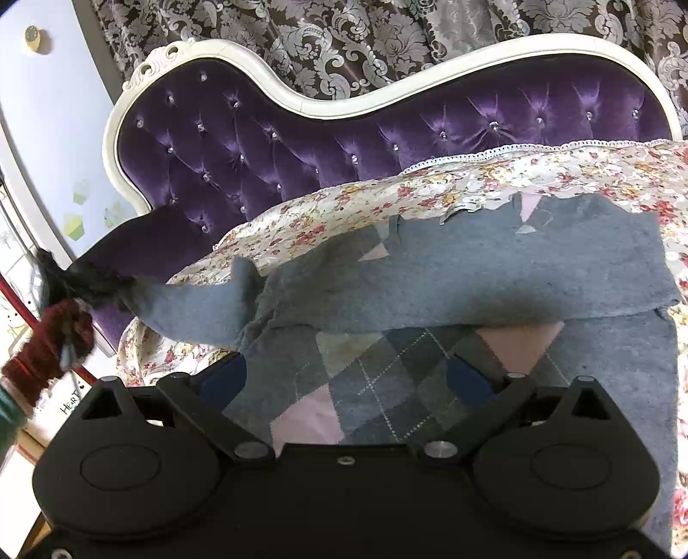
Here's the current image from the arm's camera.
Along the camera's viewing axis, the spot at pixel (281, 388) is 10 in out.
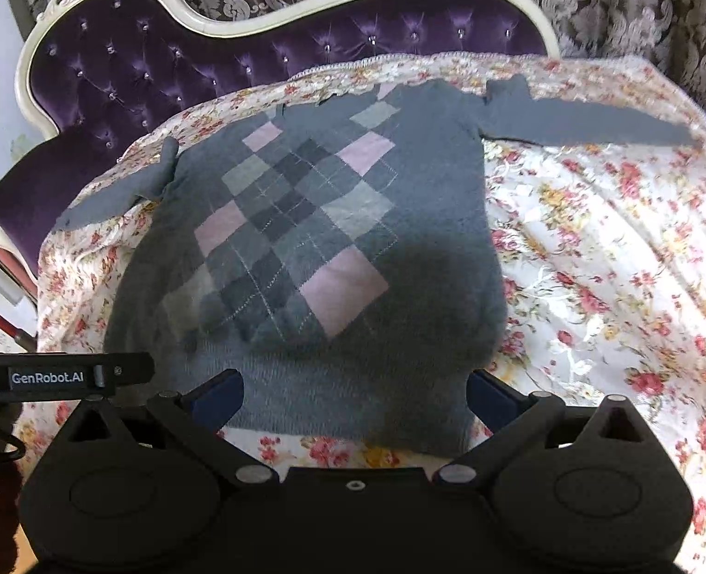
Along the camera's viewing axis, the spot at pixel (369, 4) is 20 in out.
